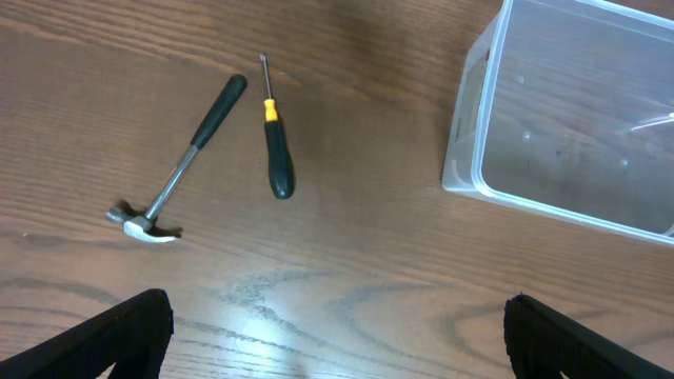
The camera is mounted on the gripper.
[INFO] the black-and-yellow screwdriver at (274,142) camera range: 13.1 inches
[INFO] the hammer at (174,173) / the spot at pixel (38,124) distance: 5.4 inches
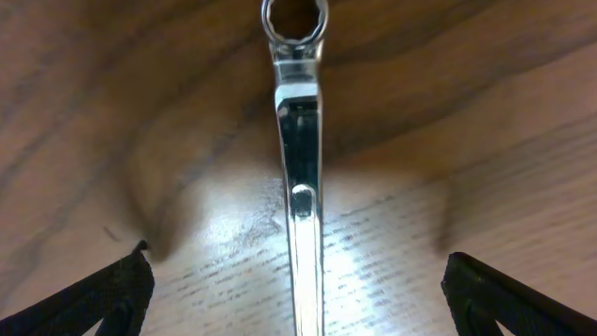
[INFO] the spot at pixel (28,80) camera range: 3.1 inches
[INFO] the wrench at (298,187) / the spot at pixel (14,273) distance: 4.0 inches
